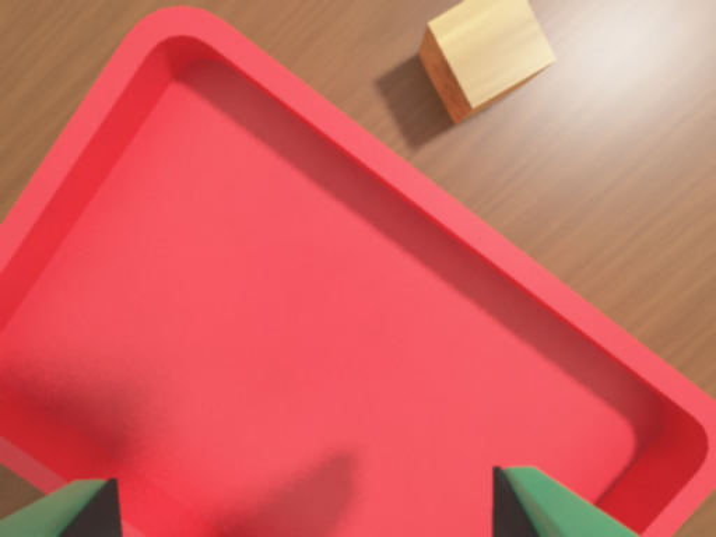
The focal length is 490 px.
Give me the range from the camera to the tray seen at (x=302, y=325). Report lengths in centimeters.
14.0 centimeters

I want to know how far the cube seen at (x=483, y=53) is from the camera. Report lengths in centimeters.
11.3 centimeters

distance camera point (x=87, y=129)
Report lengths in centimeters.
11.7 centimeters

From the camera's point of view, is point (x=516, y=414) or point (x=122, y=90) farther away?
Point (x=516, y=414)

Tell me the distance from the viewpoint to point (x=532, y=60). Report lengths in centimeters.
11.3 centimeters

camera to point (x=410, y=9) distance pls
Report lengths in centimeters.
13.3 centimeters

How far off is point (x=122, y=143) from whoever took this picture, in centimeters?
13.1 centimeters

